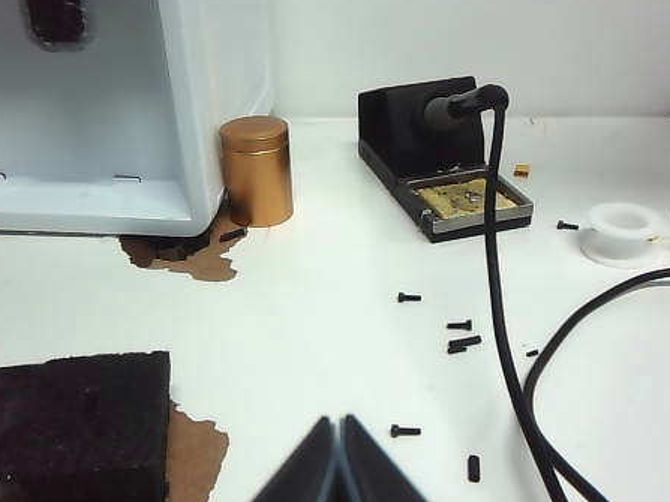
The range from the camera to point column 327, row 360 is thirty-five centimetres.
From the lens, point column 309, row 228 is about forty-six centimetres away.
Measured from the camera, point column 84, row 135 is forty-seven centimetres away.
